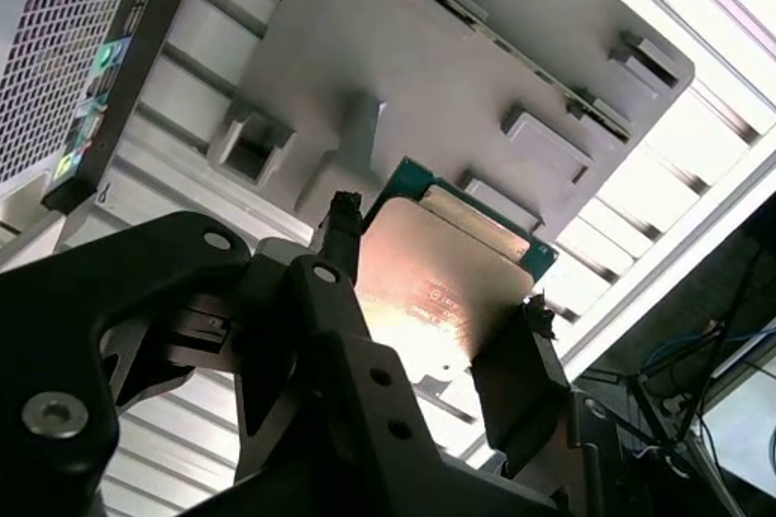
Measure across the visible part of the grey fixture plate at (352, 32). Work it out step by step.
True size ~ 24.3 cm
Edge pixels: (248, 67), (662, 113)
Size in pixels = sqrt((662 - 248)**2 + (113 - 67)**2) = 417 px
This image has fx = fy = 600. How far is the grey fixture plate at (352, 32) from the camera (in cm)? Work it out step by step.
Depth = focal length * true size / size in pixels = 600 * 24.3 / 417 = 35.0 cm
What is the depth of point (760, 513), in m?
1.635
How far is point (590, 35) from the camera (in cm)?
32.9
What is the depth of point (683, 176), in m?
0.379
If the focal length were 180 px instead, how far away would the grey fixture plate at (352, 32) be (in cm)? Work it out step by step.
Depth = focal length * true size / size in pixels = 180 * 24.3 / 417 = 10.5 cm
